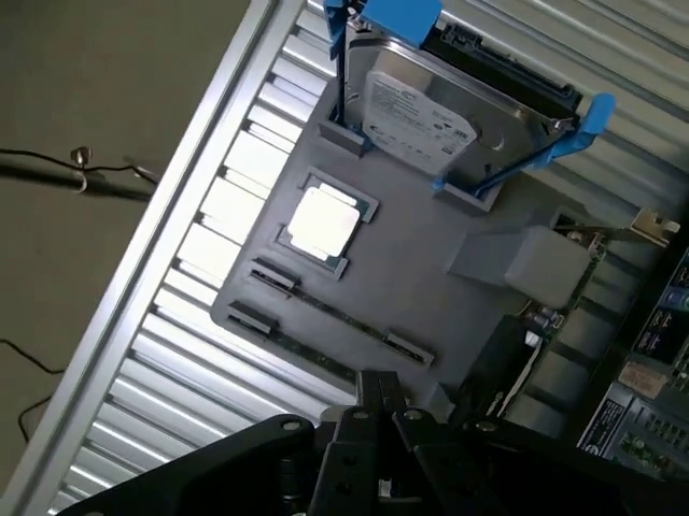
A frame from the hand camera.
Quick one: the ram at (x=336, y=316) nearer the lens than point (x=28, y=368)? yep
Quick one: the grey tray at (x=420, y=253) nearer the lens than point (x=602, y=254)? nope
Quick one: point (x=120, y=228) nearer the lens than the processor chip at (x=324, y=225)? nope
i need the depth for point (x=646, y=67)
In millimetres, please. 315 millimetres
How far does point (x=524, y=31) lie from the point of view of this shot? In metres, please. 0.316 metres
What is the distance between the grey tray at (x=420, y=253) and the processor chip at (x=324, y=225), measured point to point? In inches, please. 2.9 inches
